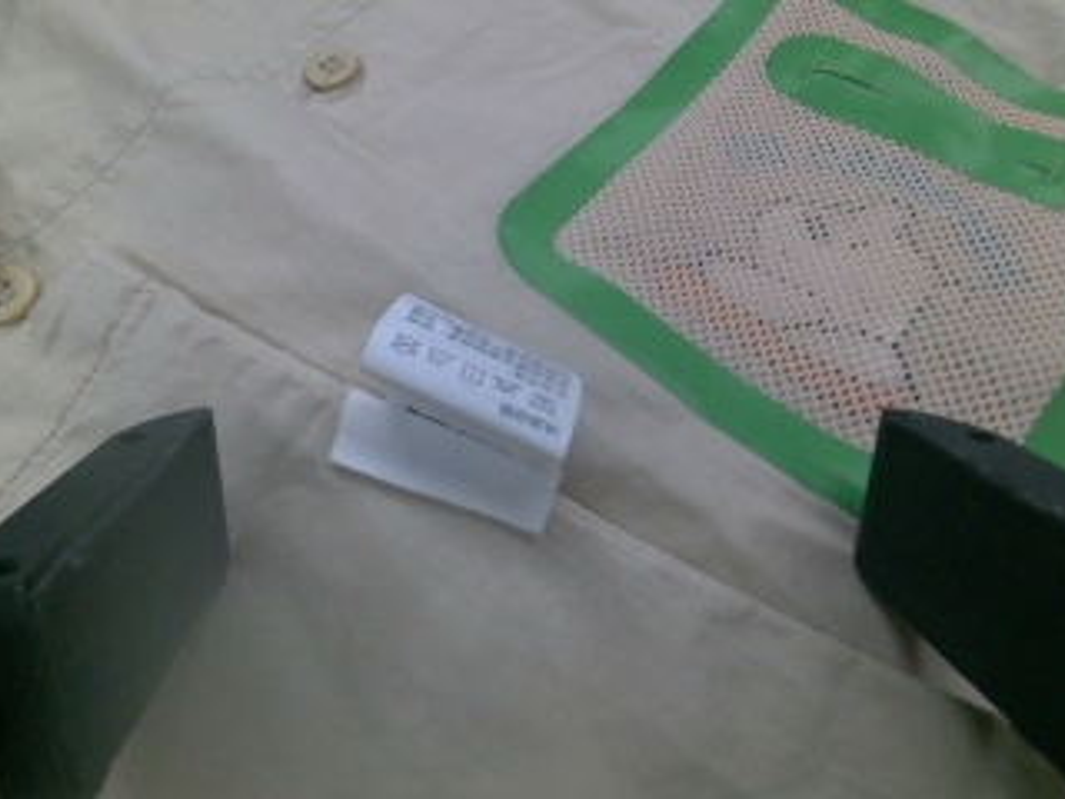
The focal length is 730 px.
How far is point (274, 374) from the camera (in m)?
0.11
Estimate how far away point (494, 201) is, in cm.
12.1
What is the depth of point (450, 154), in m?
0.13
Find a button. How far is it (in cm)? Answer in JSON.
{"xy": [1, 294], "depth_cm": 11.3}
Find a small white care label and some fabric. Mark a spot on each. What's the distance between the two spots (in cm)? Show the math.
Small white care label: pixel (487, 384), depth ≈ 8.5 cm
Fabric: pixel (657, 654), depth ≈ 8.7 cm
Offset across the image ≈ 3.8 cm
Depth offset = 8.7 - 8.5 = 0.2 cm
Total distance = √(offset across the image² + depth offset²) = √(3.8² + 0.2²) = 3.8 cm
